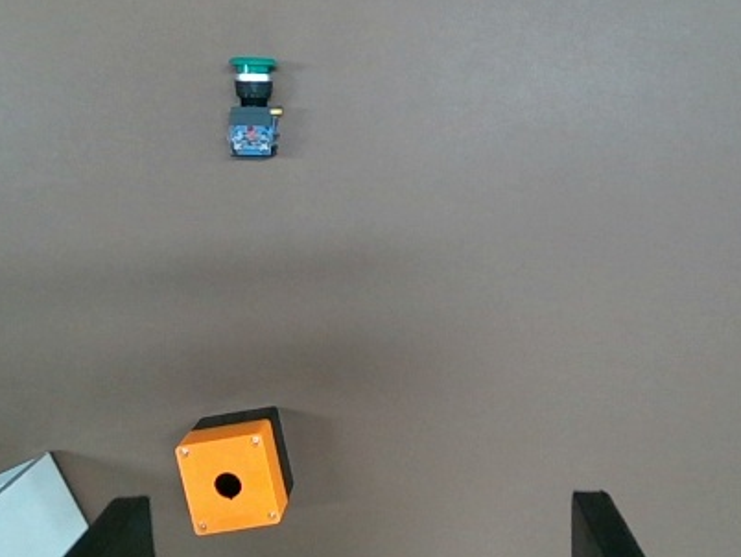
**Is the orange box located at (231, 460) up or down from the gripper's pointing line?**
down

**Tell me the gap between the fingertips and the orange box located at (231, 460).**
approximately 44.5 cm

